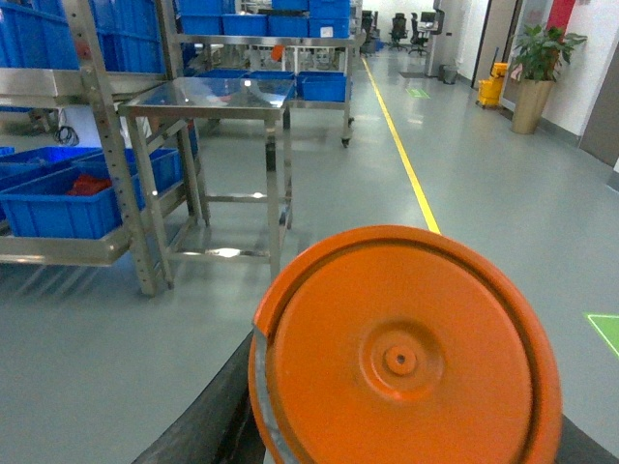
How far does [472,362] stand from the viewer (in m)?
0.066

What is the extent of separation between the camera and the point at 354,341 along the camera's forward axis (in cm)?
6.8

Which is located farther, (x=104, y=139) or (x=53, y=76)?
(x=104, y=139)

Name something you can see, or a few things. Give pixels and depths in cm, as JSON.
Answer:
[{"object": "round orange cap", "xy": [406, 359], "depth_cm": 6.7}]

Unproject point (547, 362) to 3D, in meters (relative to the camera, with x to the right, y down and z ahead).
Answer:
(0.039, 0.020, 0.065)

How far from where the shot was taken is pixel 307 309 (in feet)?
0.225

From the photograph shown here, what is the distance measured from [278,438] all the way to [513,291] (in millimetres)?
48

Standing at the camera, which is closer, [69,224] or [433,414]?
[433,414]

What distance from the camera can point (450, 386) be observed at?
66 mm

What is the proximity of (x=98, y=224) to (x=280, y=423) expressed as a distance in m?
1.489

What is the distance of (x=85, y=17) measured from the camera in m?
1.096

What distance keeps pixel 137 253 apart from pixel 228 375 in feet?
5.237

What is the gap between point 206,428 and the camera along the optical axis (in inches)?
2.53

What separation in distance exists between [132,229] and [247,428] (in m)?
1.546

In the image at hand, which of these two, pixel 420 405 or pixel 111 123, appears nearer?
pixel 420 405

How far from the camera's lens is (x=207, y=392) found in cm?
7.2

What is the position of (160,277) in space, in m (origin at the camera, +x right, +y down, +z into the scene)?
(-0.706, 0.167, 1.745)

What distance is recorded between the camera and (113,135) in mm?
1271
